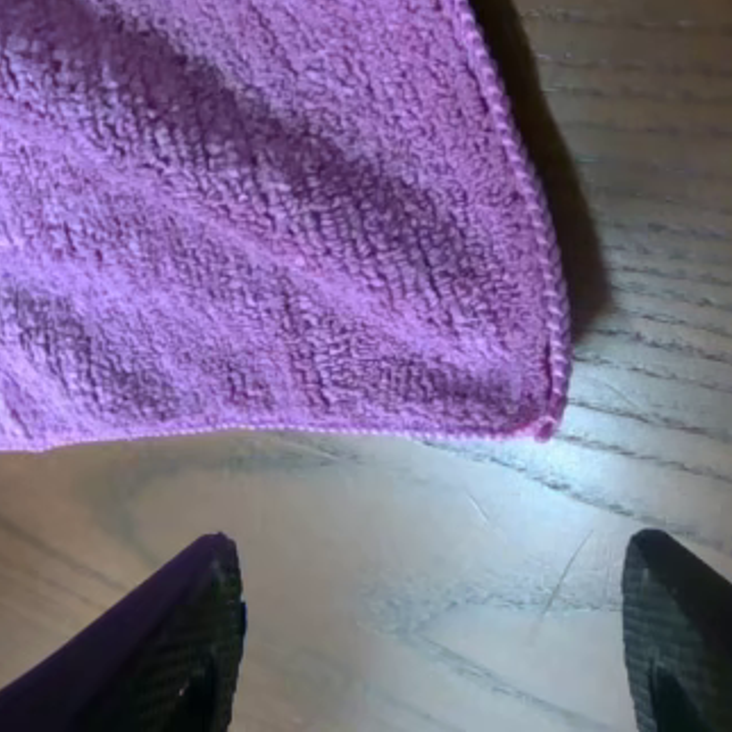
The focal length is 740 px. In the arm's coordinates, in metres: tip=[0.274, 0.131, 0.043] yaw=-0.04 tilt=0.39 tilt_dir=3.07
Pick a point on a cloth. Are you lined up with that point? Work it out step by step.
Cloth: at (153, 276)
Going straight down, the gripper lands at: (516, 424)
Gap right in the picture ≈ -0.091 m
Gap up in the picture ≈ 0.011 m
Picture right, in the arm's axes = (cos(yaw), sin(yaw)) = (cos(-0.04), sin(-0.04)) = (0.999, -0.040)
Picture up, in the arm's axes = (-sin(yaw), cos(yaw)) = (0.040, 0.999)
Move = gap right × picture right + gap up × picture up = -0.091 × (0.999, -0.040) + 0.011 × (0.040, 0.999) = (-0.090, 0.015) m
New position = tip + move = (0.274, 0.131) + (-0.090, 0.015) = (0.184, 0.146) m
Length of the move = √((-0.090)² + 0.015²) = 0.091 m
Lined up (within 0.02 m)? 0.091 ≥ 0.02, so no
